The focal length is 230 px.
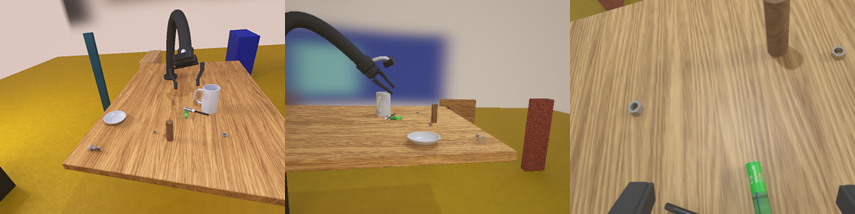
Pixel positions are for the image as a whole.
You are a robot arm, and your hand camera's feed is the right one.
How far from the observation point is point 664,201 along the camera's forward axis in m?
0.235

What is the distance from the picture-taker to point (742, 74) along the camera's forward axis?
27.6cm

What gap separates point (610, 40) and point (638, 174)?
8.79 inches

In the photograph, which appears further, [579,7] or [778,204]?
[579,7]

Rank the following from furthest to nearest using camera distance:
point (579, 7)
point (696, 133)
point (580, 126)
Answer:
point (579, 7) → point (580, 126) → point (696, 133)

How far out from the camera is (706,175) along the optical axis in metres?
0.235

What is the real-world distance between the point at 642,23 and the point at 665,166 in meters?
0.234

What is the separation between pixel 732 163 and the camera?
0.234 meters

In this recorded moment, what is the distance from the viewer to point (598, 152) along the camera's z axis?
283 mm

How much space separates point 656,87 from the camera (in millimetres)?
303

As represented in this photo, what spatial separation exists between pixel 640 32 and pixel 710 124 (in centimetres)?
19.8

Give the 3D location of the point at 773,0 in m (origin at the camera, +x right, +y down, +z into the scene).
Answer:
(0.056, -0.097, 0.207)

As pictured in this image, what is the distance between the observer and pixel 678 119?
0.895ft

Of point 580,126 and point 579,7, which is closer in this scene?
point 580,126

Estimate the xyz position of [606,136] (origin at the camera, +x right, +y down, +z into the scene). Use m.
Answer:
(-0.131, 0.037, 0.290)

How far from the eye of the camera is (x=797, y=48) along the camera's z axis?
10.67 inches

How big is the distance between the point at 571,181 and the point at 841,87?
32.2 centimetres

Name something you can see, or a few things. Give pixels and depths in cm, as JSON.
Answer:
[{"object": "battery", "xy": [758, 188], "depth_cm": 20.3}, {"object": "nut", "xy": [839, 50], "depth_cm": 25.2}, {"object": "cylinder", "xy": [777, 26], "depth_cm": 22.9}]
